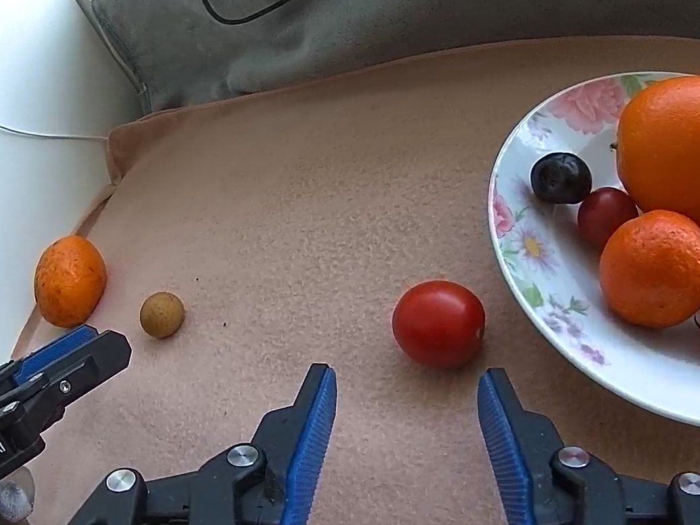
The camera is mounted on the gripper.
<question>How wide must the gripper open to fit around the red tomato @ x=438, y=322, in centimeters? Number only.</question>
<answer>3.3</answer>
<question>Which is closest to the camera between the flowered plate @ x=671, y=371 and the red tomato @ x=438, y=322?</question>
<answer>flowered plate</answer>
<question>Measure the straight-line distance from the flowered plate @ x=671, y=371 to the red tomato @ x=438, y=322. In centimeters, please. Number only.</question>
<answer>7.8</answer>
